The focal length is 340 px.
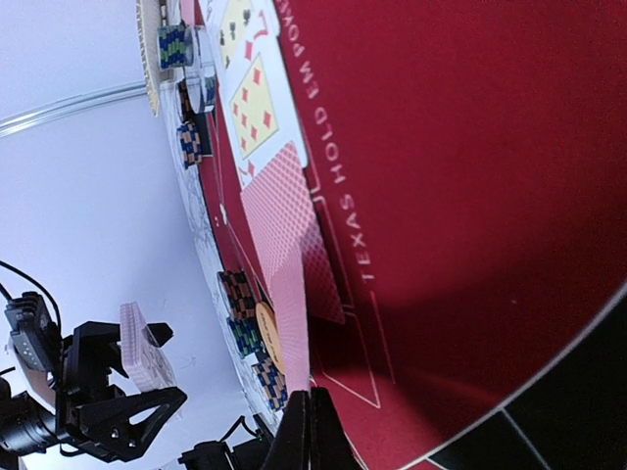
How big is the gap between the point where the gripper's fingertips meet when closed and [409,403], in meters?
0.030

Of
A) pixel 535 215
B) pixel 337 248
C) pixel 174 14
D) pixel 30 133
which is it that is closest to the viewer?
pixel 535 215

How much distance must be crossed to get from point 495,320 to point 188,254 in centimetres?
69.8

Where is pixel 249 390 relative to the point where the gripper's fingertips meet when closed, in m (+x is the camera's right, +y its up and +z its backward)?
(-0.098, -0.221, -0.443)

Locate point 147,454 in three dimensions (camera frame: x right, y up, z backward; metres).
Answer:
(-0.370, -0.520, -0.612)

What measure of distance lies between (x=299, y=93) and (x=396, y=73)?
0.043m

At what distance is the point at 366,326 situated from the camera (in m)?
0.095

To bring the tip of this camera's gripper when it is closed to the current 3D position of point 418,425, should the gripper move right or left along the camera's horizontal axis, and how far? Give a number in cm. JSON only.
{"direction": "right", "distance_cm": 3.1}

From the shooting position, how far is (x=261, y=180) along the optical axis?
14.7 cm

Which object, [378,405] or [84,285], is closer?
[378,405]

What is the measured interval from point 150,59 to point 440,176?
0.397 m

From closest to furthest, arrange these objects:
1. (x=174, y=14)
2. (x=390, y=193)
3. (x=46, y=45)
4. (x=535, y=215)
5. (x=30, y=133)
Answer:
(x=535, y=215), (x=390, y=193), (x=174, y=14), (x=46, y=45), (x=30, y=133)

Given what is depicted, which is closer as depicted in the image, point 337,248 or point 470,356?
point 470,356

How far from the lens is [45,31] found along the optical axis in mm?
485

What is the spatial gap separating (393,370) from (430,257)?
0.134 ft

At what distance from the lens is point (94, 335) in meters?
0.237

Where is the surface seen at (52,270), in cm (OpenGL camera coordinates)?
(-54.4, -8.2, -58.4)

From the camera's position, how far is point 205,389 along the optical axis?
67.0cm

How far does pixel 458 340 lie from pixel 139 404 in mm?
219

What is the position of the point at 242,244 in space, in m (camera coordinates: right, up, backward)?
(-0.042, -0.008, -0.222)

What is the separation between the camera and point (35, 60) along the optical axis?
501 mm

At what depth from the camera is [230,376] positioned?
691 mm

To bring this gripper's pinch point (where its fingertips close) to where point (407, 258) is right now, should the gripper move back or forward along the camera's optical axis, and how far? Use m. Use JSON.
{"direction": "back", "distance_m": 0.022}

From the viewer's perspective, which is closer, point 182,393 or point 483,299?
point 483,299

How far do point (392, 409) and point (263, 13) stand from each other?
0.137 m

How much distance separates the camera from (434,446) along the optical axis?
7.5cm

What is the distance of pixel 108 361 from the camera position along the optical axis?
0.834 ft
